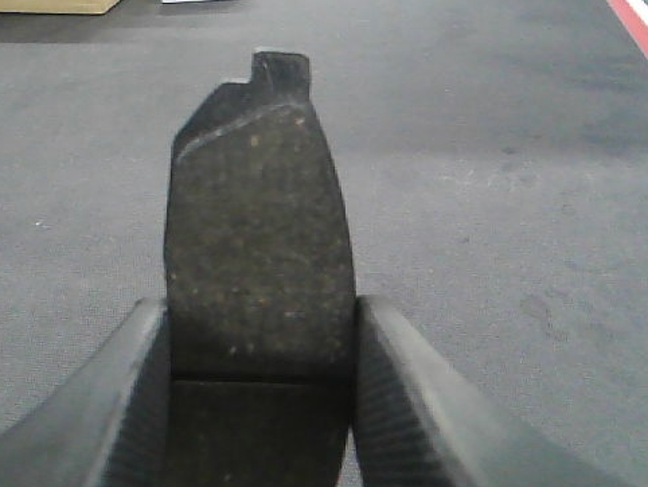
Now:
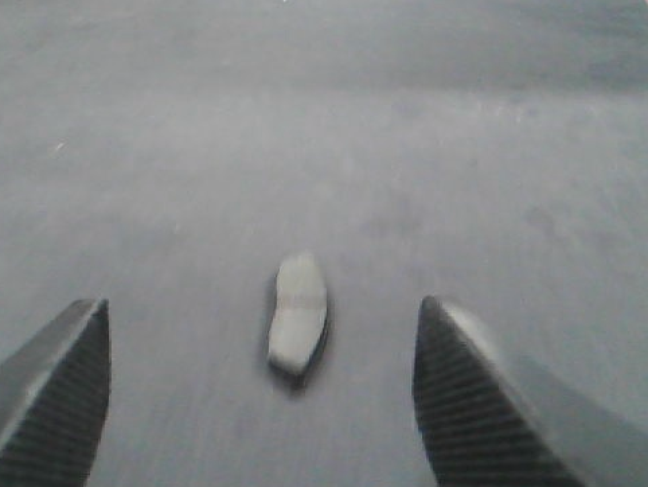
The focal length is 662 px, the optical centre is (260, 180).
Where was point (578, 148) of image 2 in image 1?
[574, 223]
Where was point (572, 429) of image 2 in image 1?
on the gripper
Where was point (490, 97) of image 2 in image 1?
[482, 163]
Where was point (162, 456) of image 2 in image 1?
out of view
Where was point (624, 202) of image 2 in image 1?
[623, 287]
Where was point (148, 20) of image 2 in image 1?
[135, 76]
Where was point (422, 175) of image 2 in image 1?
[412, 255]
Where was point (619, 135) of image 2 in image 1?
[616, 207]
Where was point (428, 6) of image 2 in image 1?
[419, 57]
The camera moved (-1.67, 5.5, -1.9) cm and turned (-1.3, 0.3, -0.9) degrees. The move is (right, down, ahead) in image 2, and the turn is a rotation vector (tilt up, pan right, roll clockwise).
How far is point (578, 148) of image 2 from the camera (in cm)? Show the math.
Same point in image 1: (574, 223)
Lens distortion: small
Without the rotation = (574, 223) rotated by (1.3, -0.3, 0.9) degrees = (569, 213)
Disparity in y = 213 - 148 = 65 px
Pixels from centre = 213 - 180 = 33 px
Depth = (focal length * move down - pixels from centre * move ahead) / disparity = (662 * 5.5 - 33 * (-1.9)) / 65 = (3641 - (-62.7)) / 65 = 3703.7 / 65 = 57.0 cm
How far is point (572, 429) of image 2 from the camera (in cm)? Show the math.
Same point in image 1: it moves with the camera, so can't triangulate
Depth by eye ≈ 7.6 cm
